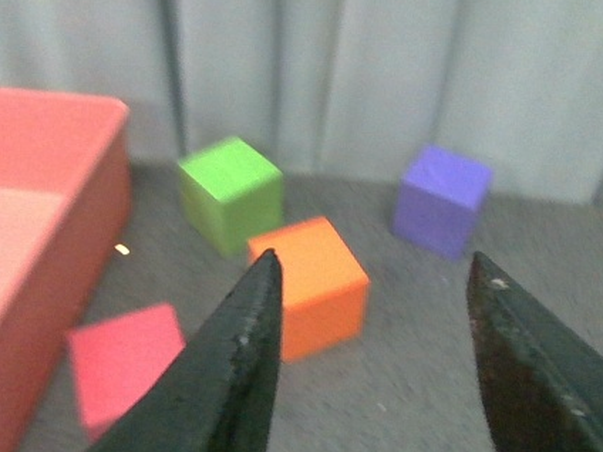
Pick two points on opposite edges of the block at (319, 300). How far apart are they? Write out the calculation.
Real size ≈ 8.9 cm
Endpoints: (295, 225), (333, 344)
Size in the image = √((333 − 295)² + (344 − 225)²) = 125 px
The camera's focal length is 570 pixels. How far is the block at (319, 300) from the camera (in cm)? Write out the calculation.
Distance = focal length × real size / size in the image = 570 × 8.9 / 125 = 40.6 cm
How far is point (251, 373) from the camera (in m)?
0.07
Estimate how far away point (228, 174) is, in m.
0.47
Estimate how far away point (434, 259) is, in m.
0.48
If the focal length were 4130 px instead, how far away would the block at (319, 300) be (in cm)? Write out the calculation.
Distance = focal length × real size / size in the image = 4130 × 8.9 / 125 = 294.1 cm
